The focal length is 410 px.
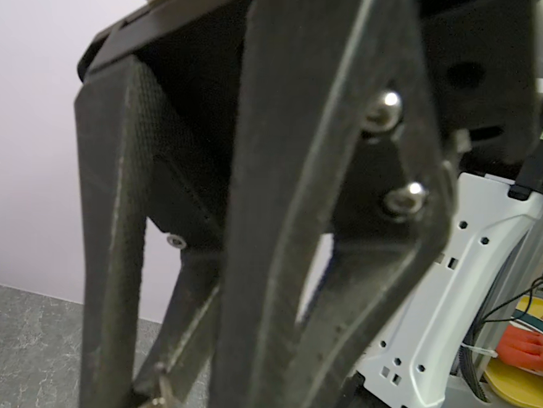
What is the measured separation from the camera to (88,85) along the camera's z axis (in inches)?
3.58

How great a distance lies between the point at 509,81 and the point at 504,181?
307 mm

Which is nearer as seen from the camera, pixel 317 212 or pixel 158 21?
pixel 317 212

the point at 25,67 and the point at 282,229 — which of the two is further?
the point at 25,67

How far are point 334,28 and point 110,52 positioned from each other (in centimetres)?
5.4

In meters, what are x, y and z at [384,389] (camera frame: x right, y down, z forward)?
(0.095, 0.156, 0.399)

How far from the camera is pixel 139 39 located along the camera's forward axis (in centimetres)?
9.0

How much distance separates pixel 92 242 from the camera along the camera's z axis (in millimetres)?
74

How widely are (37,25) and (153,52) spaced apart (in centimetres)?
65.3

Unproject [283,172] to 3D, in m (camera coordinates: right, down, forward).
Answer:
(0.001, -0.004, 0.064)

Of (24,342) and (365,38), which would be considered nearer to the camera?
(365,38)

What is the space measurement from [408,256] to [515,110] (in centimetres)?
3.4

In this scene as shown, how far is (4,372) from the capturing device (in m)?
0.46

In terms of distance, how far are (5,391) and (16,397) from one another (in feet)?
0.07

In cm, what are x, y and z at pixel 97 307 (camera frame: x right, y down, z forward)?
(-3.1, 1.7, 6.8)

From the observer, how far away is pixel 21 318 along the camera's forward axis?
567 mm

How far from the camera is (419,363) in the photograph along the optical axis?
390mm

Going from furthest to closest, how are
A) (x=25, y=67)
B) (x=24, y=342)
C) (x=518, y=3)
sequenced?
(x=25, y=67)
(x=24, y=342)
(x=518, y=3)

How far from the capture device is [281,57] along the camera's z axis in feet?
0.23

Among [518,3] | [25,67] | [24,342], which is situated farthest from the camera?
[25,67]

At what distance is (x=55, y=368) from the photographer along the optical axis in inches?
19.50

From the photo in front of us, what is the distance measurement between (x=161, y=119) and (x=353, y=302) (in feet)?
0.18

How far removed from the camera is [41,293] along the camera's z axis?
683 millimetres
